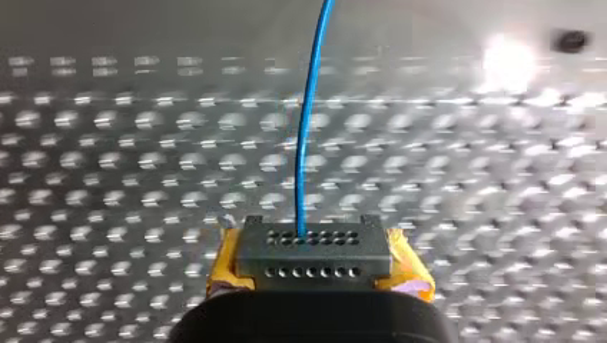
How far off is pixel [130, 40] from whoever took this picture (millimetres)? 196 mm
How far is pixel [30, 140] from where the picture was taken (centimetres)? 21.3 cm
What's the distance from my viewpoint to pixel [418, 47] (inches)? 7.5 in
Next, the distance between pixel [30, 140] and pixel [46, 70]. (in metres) 0.036 m
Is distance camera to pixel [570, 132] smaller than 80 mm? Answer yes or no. no
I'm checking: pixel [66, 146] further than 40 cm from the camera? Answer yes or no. no
